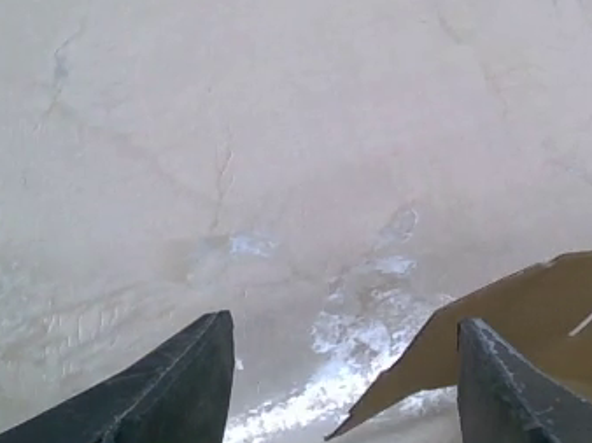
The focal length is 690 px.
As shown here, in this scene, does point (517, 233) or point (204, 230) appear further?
point (517, 233)

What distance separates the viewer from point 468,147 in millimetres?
372

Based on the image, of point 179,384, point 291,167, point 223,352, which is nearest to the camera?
point 179,384

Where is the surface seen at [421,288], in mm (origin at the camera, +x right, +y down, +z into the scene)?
(62, 33, 332)

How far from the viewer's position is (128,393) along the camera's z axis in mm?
102

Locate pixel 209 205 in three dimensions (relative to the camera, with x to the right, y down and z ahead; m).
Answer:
(-0.041, -0.008, 0.334)

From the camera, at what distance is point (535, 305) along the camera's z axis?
232mm

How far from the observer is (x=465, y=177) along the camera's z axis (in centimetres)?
36.4

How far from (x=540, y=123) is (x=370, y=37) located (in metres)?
0.112

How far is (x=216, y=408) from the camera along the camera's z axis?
0.444ft

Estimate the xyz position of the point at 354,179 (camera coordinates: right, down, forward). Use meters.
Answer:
(0.031, -0.022, 0.353)

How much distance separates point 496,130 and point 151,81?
0.189 meters

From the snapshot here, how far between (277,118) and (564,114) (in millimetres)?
173

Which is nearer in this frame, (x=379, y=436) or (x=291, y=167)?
(x=379, y=436)

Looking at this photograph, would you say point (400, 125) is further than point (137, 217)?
Yes

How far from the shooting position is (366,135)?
1.198 ft

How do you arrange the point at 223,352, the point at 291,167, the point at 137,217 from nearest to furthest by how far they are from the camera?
the point at 223,352 < the point at 137,217 < the point at 291,167

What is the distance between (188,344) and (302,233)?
212mm

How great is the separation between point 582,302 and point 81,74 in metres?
0.261

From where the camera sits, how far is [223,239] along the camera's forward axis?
1.077 ft

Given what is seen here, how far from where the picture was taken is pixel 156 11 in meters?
0.378

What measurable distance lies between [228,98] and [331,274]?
0.108m

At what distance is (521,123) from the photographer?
0.385 metres
